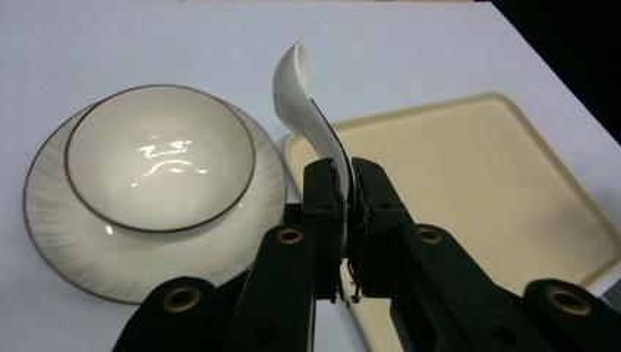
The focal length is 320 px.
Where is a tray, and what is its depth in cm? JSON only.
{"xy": [484, 182], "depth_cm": 38.0}
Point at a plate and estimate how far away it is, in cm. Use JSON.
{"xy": [114, 260], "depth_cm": 22.1}
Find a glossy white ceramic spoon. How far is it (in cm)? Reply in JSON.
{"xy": [298, 113], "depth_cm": 11.9}
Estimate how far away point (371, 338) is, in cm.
25.1
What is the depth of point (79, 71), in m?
0.29
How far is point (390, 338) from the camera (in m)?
0.26
